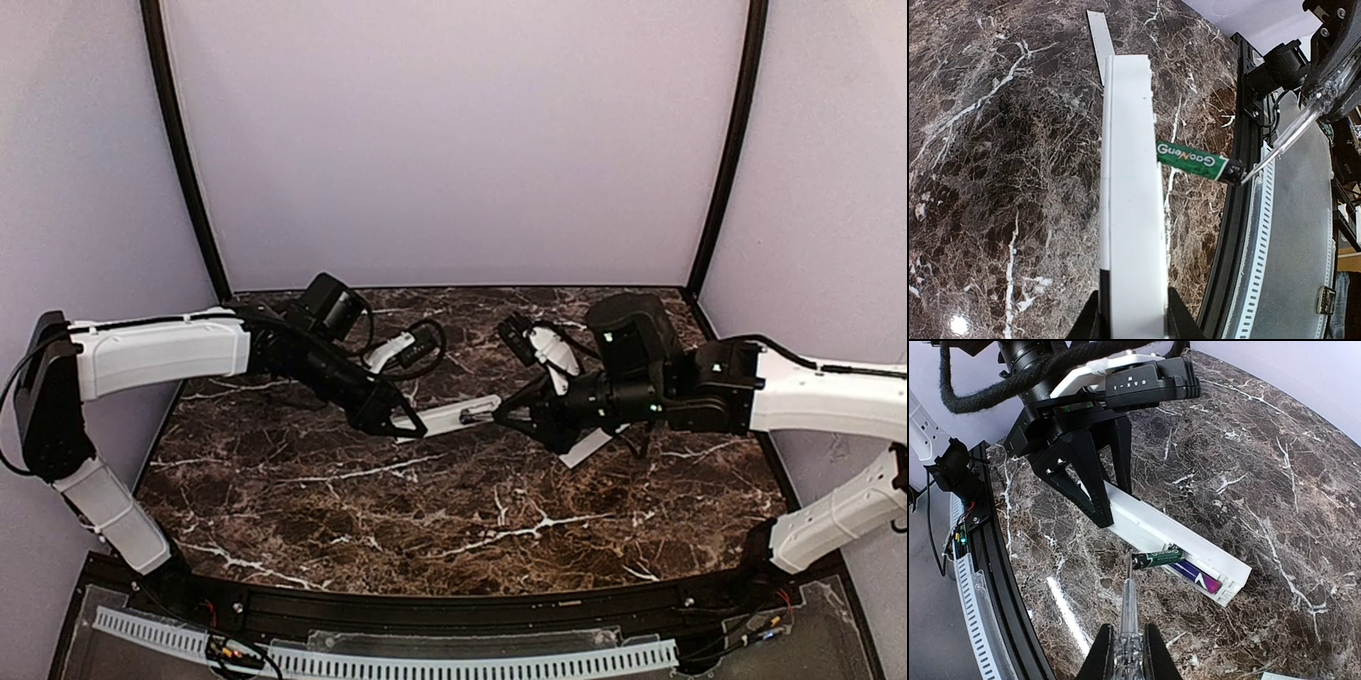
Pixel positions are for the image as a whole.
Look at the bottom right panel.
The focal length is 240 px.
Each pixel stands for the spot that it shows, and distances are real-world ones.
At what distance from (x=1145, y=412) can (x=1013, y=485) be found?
32.1 cm

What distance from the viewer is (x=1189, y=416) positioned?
466mm

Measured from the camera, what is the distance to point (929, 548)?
42.6 centimetres

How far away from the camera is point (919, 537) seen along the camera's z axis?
0.453 m

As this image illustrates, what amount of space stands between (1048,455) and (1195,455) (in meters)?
0.302

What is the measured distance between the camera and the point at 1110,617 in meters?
0.295

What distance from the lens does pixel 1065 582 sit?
333 millimetres

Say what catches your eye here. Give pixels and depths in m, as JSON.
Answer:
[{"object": "purple battery", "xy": [1197, 575], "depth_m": 0.160}, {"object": "green battery", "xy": [1158, 556], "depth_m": 0.152}]

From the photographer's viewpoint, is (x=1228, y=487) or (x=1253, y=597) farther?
(x=1228, y=487)

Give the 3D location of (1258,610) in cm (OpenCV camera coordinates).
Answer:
(16.5, 12.6, 25.9)

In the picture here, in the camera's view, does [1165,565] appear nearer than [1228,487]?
Yes

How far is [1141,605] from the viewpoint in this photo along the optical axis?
11.68 inches

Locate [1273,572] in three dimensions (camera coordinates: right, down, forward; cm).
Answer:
(19.6, 8.3, 27.8)

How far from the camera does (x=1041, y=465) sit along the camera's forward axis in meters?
0.183

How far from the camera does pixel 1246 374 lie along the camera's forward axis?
52.6 cm

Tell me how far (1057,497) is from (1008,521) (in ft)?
0.348

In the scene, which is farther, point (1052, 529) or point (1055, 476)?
point (1052, 529)

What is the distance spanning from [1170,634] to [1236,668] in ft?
0.318
